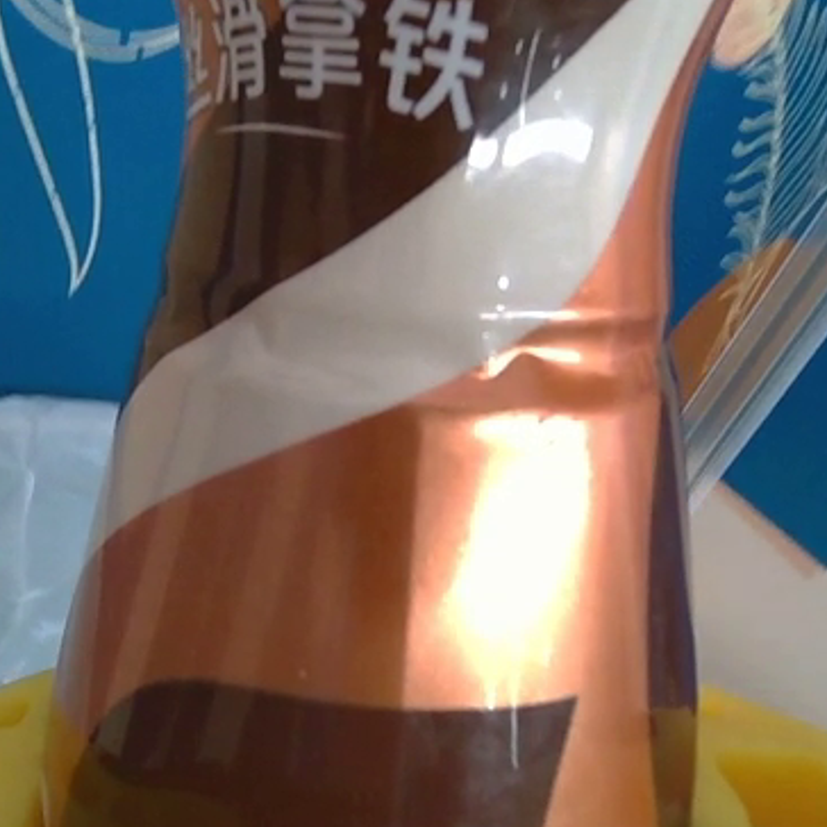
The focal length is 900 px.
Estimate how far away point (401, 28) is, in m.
0.058
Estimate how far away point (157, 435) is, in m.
0.063
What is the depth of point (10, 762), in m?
0.071
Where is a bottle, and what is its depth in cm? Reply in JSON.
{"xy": [378, 666], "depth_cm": 5.4}
